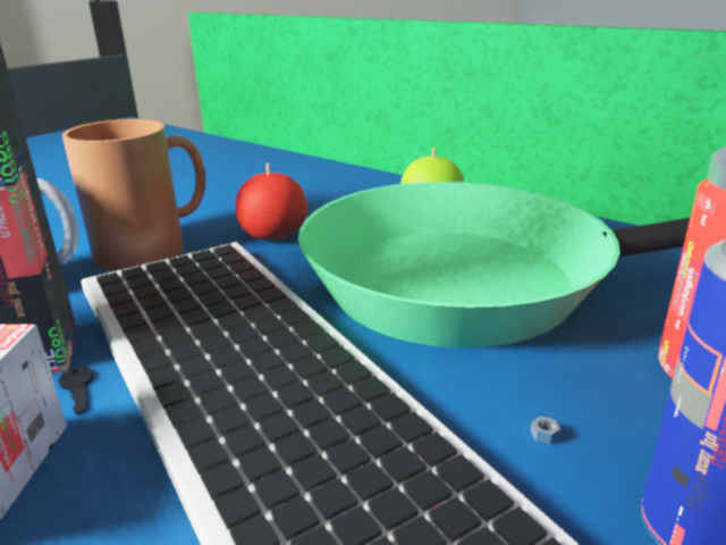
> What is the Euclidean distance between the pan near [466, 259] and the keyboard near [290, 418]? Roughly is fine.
That's roughly 25 centimetres.
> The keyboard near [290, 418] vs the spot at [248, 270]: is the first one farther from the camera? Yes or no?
No
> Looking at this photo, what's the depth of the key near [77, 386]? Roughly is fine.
Around 37 centimetres.
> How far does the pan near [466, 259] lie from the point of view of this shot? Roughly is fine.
Roughly 52 centimetres from the viewpoint.
